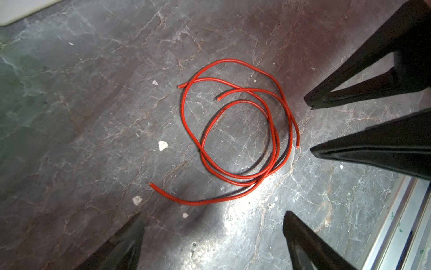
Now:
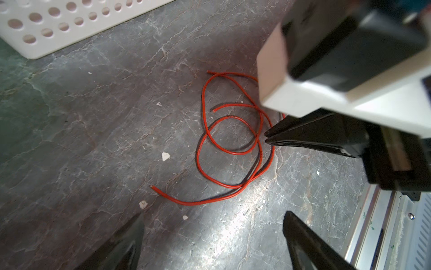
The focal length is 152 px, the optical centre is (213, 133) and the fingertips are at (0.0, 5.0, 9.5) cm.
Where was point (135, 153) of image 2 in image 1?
[128, 141]
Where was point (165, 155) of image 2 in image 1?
[162, 144]
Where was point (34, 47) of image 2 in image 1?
out of view
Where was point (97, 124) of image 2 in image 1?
[82, 107]
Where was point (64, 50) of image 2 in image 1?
[38, 14]
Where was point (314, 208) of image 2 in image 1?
[334, 207]
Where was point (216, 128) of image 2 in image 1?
[223, 112]
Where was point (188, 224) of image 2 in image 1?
[189, 223]
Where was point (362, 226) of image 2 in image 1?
[389, 228]
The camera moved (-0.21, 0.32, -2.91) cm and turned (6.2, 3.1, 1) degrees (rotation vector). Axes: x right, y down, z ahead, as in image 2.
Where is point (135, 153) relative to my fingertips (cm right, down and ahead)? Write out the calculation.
Same point in image 1: (128, 141)
Lens distortion: small
Without the rotation = (128, 141) rotated by (-6.2, -3.1, -1) degrees = (116, 160)
Disparity in x = 116 − 135 = -19 px
Pixels from centre = 116 − 213 = -97 px
Depth = (focal length × move right − pixels from centre × move ahead) ÷ disparity = (152 × (-0.21) − (-97) × (-2.91)) ÷ (-19) = (-31.92 − 282.27) ÷ (-19) = -314.19 ÷ (-19) = 16.5 cm
Right of the camera ≈ -8.5 cm
Down from the camera ≈ 2.0 cm
From the fingertips = (right, down, depth) − fingertips = (-8.5, 2.0, 16.5) − (0.0, 5.0, 9.5) = (-8.5, -3.0, 7.0) cm
Would the fingertips close on that exact spot? no
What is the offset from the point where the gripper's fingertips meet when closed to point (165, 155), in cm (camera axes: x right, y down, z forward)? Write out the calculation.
Same point in image 1: (162, 144)
Lens distortion: small
Without the rotation = (162, 144) rotated by (-6.2, -3.1, -1) degrees = (152, 162)
Disparity in x = 152 − 165 = -13 px
Pixels from centre = 152 − 213 = -61 px
Depth = (focal length × move right − pixels from centre × move ahead) ÷ disparity = (152 × (-0.21) − (-61) × (-2.91)) ÷ (-13) = (-31.92 − 177.51) ÷ (-13) = -209.43 ÷ (-13) = 16.1 cm
Right of the camera ≈ -5.2 cm
Down from the camera ≈ 2.1 cm
From the fingertips = (right, down, depth) − fingertips = (-5.2, 2.1, 16.1) − (0.0, 5.0, 9.5) = (-5.2, -2.9, 6.6) cm
Would the fingertips close on that exact spot? no
